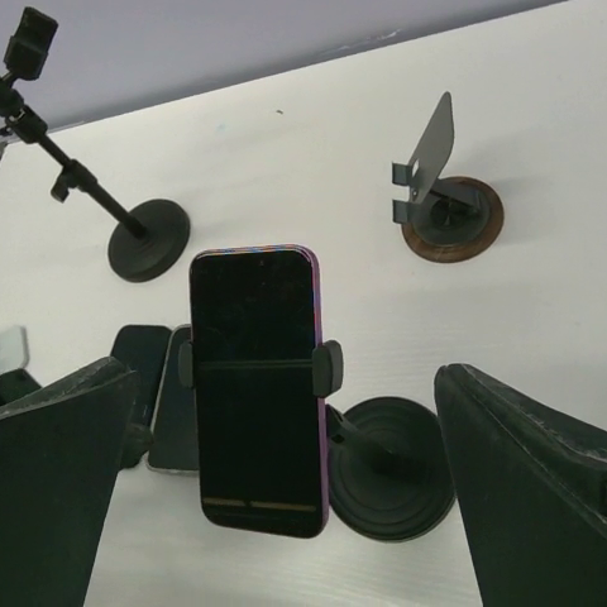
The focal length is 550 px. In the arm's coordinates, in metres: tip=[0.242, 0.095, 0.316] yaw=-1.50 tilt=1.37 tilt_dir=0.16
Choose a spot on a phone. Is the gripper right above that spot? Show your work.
Phone: at (257, 319)
Where the gripper would land: (457, 505)
Offset right in the picture: about -0.056 m
Offset up in the picture: about 0.065 m
Picture right, in the arm's axes = (cos(yaw), sin(yaw)) = (cos(-1.50), sin(-1.50)) = (0.071, -0.997)
Picture up, in the arm's axes = (-sin(yaw), cos(yaw)) = (0.997, 0.071)
Move = offset right * picture right + offset up * picture up = -0.056 * (0.071, -0.997) + 0.065 * (0.997, 0.071) = (0.061, 0.060) m
Goal = tip + move = (0.242, 0.095) + (0.061, 0.060) = (0.303, 0.155) m
Distance to move = sqrt(0.061^2 + 0.060^2) = 0.086 m
Lined up (within 0.02 m)? 0.086 >= 0.02, so no
